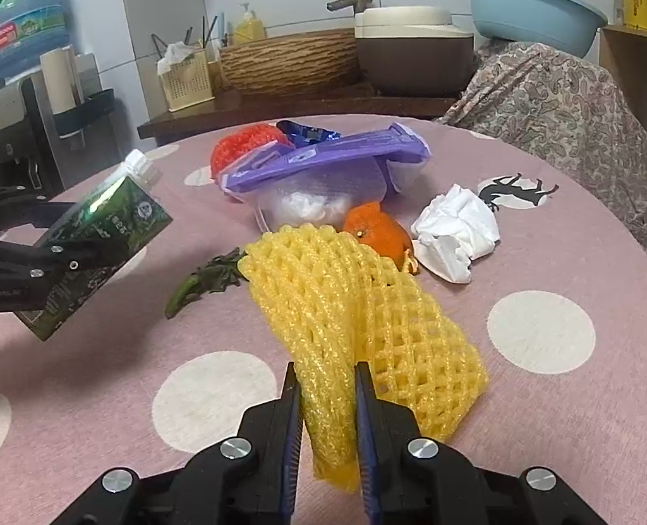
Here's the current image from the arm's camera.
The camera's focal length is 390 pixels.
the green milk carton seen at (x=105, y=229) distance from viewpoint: 0.21 meters
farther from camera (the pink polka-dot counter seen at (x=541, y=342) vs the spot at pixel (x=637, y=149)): the spot at pixel (x=637, y=149)
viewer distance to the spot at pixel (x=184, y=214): 0.38 meters
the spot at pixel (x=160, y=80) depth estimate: 0.94 meters
